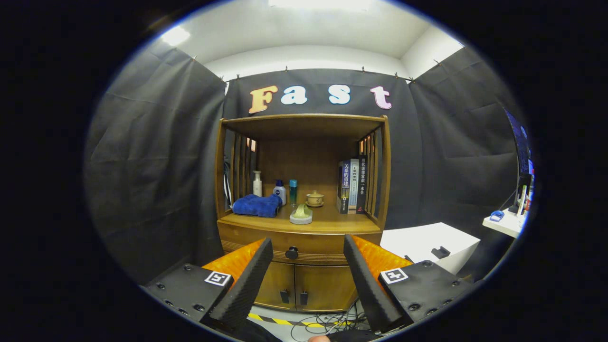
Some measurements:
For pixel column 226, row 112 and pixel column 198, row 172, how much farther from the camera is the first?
Roughly 318 mm.
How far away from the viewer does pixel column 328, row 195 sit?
844 mm, roughly.
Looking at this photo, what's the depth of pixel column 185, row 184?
Estimated at 896 mm.
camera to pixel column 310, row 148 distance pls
Maybe 840 mm.
